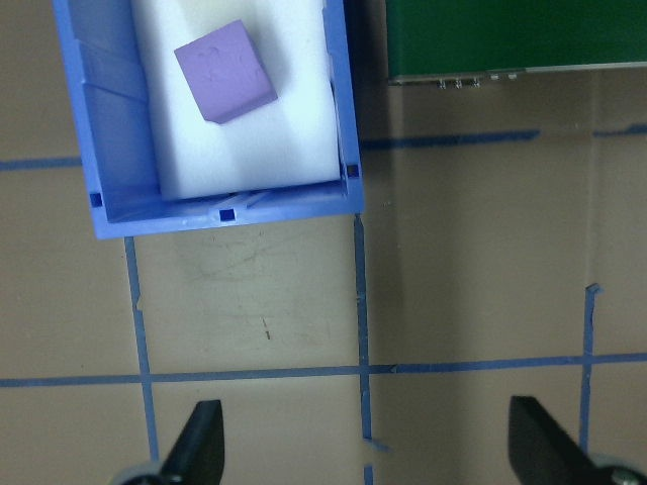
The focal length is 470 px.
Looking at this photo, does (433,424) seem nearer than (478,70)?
No

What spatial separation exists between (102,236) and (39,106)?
0.731 feet

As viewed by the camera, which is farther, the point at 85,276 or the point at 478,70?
the point at 85,276

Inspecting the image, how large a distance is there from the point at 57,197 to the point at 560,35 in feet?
1.641

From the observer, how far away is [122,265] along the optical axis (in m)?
0.502

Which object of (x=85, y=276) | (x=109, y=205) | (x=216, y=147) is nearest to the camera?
(x=109, y=205)

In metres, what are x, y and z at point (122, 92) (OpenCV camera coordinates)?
(-0.170, -0.125, 0.388)

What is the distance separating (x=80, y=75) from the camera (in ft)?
1.098

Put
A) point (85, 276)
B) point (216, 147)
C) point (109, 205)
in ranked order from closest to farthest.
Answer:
point (109, 205), point (216, 147), point (85, 276)

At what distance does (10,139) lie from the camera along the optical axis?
482mm

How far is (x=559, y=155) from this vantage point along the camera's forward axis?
0.464 meters

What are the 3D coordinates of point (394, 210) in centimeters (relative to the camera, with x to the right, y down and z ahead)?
(6.9, -3.3, 48.0)

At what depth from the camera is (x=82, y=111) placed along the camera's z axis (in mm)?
339

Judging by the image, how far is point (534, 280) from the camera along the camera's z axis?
48.9cm

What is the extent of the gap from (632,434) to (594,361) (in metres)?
0.100

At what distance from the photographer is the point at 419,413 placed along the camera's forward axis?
0.520m

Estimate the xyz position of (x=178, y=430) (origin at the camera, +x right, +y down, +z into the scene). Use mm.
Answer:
(-171, 216, 535)

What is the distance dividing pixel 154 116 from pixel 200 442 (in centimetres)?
37.9

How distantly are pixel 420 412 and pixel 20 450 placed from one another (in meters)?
0.468

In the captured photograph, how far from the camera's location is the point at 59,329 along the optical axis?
0.518 m

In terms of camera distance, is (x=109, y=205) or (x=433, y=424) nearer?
(x=109, y=205)

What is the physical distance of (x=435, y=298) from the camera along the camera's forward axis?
496mm

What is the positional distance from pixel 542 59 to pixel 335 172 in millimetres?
196
